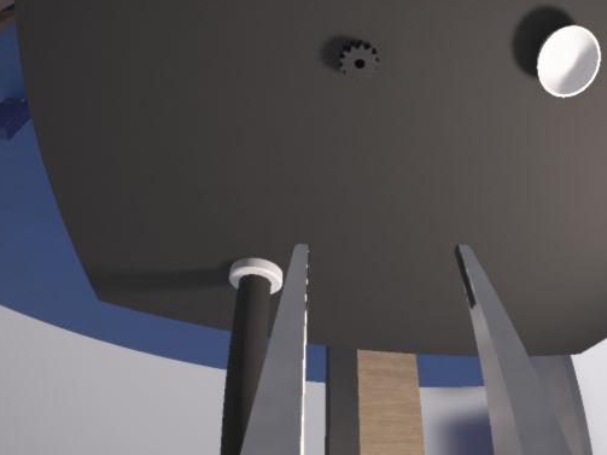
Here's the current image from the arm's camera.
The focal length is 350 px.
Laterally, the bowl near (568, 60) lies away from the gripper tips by 0.23 m to the right.
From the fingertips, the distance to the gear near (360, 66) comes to 0.22 m.
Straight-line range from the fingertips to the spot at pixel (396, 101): 0.24 m.
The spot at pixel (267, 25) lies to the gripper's left.
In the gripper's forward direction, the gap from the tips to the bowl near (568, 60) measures 0.22 m.
